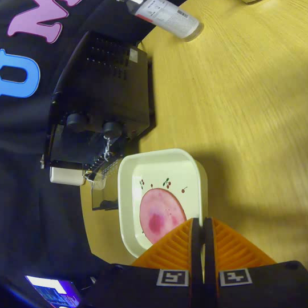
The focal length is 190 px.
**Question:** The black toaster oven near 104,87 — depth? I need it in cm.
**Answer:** 29.7

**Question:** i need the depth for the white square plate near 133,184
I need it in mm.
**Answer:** 239

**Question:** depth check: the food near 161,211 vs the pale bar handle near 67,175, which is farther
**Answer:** pale bar handle

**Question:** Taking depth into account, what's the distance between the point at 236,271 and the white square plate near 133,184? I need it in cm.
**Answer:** 18.7

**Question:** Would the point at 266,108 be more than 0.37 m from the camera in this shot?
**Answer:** No

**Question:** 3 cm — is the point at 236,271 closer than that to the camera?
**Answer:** No

